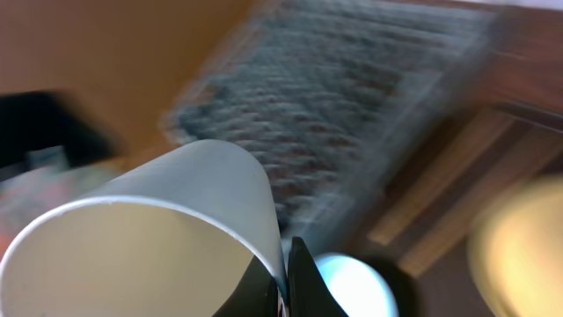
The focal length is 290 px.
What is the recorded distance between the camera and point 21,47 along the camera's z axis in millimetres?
641

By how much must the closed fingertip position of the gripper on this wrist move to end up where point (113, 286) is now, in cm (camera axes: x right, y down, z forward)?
(-6.4, 1.5, 1.5)

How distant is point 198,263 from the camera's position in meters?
0.136

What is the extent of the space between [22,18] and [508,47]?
0.930 m

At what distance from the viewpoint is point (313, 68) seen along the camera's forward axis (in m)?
0.600

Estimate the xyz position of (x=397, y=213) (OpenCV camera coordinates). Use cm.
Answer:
(16.2, 7.7, 38.9)

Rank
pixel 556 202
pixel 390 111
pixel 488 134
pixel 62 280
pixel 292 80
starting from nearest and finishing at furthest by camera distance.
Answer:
1. pixel 62 280
2. pixel 556 202
3. pixel 488 134
4. pixel 390 111
5. pixel 292 80

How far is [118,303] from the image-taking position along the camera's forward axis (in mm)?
109

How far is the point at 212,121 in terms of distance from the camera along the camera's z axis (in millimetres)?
728

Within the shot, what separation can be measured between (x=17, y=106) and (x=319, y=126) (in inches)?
16.38

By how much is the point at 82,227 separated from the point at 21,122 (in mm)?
170

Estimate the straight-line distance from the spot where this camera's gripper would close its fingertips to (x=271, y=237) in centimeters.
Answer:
1.3

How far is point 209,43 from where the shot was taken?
844mm

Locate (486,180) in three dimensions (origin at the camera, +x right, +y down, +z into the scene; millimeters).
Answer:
(256, 29, 348)

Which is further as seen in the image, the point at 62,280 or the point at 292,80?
the point at 292,80

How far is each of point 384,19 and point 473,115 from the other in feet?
0.870

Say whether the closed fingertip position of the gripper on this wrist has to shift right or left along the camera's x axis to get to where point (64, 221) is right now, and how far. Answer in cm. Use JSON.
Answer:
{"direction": "left", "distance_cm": 7.4}

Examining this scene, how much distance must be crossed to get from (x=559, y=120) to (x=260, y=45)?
23.93 inches

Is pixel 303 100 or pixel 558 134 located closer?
pixel 558 134

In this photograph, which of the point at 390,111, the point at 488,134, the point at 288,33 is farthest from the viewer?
the point at 288,33

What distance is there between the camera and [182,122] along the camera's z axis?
71.3 centimetres

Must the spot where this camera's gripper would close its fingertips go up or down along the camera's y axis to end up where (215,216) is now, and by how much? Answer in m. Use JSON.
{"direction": "up", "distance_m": 0.020}

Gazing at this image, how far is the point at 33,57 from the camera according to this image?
25.97 inches

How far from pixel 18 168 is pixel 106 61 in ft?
2.064

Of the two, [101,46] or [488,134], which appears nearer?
[488,134]

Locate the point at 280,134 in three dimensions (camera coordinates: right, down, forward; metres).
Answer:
(0.003, -0.046, 0.572)

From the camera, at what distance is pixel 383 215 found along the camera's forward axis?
0.398m
